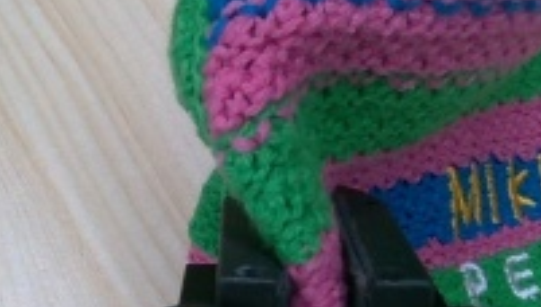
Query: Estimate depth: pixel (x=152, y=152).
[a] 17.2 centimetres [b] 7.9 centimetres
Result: a
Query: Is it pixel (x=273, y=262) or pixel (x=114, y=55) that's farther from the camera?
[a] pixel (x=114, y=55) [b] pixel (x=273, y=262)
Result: a
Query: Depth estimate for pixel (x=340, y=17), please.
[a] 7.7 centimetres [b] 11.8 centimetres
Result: a
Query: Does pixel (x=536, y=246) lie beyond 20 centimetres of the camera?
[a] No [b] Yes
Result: a
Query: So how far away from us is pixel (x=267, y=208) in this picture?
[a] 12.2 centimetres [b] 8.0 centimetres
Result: b
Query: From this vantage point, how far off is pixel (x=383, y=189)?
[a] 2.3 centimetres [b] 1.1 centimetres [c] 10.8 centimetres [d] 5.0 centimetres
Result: c
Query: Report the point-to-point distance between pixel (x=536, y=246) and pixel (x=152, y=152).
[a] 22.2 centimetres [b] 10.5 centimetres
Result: b
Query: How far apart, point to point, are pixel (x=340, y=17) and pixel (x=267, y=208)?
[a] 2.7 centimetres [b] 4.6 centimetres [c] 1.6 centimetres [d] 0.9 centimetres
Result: a
